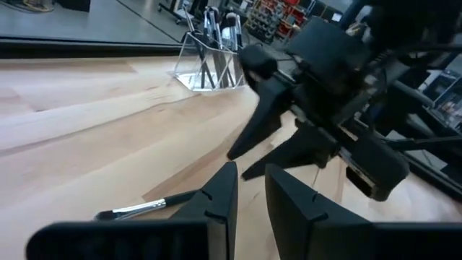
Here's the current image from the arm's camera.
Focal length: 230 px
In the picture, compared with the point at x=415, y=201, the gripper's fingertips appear higher.
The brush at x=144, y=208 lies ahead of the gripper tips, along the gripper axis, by 6.1 centimetres.
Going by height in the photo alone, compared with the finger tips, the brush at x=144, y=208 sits lower.
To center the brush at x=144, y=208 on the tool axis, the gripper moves 8.2 centimetres left and 6.8 centimetres down.
